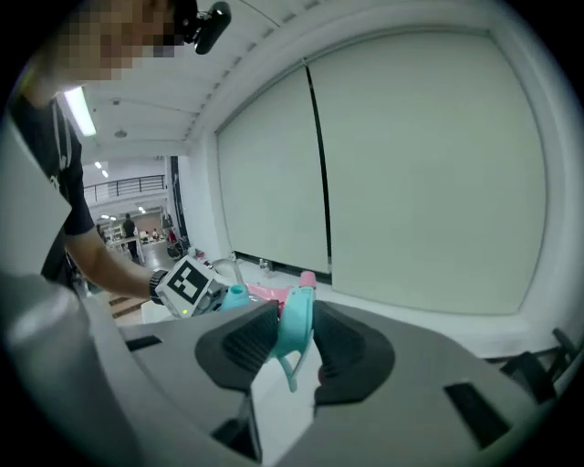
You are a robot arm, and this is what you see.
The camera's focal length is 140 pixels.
The camera's distance to the surface at x=355, y=189 comes out to 3 feet.
The estimated distance from the surface at x=269, y=181 to the surface at x=260, y=122 is 2 feet.
In camera coordinates, the surface at x=391, y=244 has a depth of 3 feet.
The camera's distance to the surface at x=260, y=122 comes out to 4 feet.
The camera sees the surface at x=269, y=181 at a depth of 4 feet.
In camera coordinates, the surface at x=181, y=249 has a depth of 9 feet.
The z-distance from the camera to the surface at x=196, y=240 is 9 feet.
The surface at x=204, y=129 has a depth from the camera of 5 feet.
